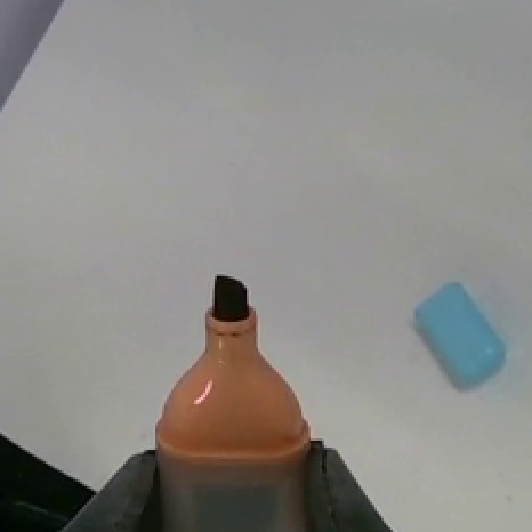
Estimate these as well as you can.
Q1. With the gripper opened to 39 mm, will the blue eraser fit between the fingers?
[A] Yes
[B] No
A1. [A]

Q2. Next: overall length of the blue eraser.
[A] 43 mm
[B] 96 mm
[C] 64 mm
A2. [A]

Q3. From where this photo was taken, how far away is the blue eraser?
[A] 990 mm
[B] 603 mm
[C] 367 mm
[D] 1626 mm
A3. [C]

